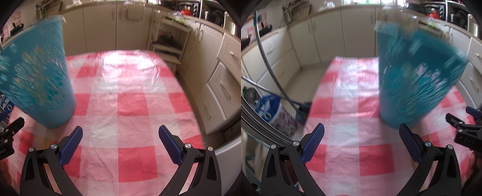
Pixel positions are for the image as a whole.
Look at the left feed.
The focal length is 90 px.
<question>Quick one: depth of the point at (128, 61) in cm? Round it. Return JSON.</question>
<answer>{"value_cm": 26}</answer>
<question>Quick one: depth of the point at (57, 76) in cm? Round it. Return JSON.</question>
<answer>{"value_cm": 9}</answer>
<question>Quick one: depth of the white open shelf rack at pixel (168, 43) in cm? Round it. Return JSON.</question>
<answer>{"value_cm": 75}</answer>
<question>Quick one: depth of the point at (59, 61) in cm? Round it. Return JSON.</question>
<answer>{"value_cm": 9}</answer>
<question>Quick one: depth of the point at (96, 24) in cm? Round it. Return JSON.</question>
<answer>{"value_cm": 75}</answer>
<question>Quick one: depth of the point at (164, 87) in cm? Round it. Return JSON.</question>
<answer>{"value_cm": 20}</answer>
